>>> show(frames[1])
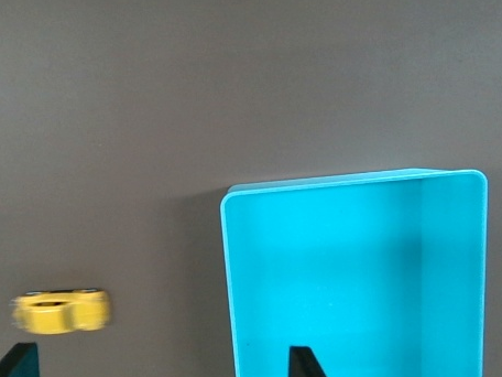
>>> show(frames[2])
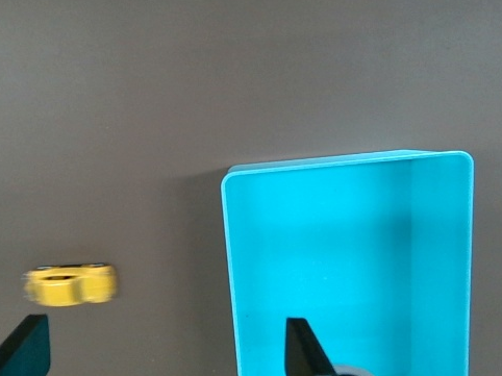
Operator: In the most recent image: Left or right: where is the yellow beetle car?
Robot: left
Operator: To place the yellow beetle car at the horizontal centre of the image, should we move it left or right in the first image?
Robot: right
